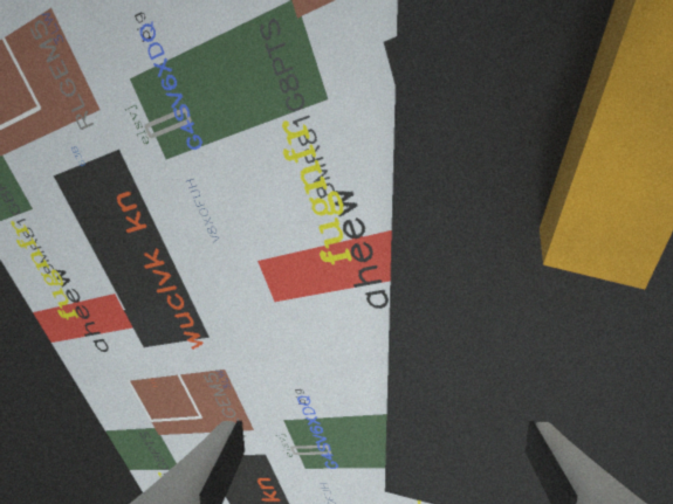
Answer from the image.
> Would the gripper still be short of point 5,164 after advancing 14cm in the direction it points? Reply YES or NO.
YES.
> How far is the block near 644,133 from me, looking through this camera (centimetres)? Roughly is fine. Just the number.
16
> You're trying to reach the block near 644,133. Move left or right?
right
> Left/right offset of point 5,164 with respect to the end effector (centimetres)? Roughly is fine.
left: 28
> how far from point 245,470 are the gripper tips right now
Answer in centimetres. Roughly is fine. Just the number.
32
